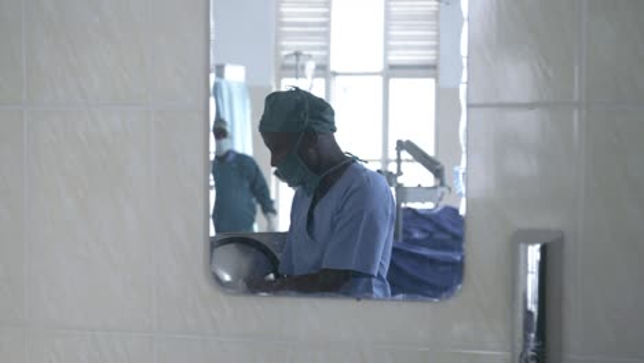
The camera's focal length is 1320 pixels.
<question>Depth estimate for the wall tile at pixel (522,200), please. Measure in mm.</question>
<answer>1805</answer>
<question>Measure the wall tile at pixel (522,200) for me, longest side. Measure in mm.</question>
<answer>320</answer>
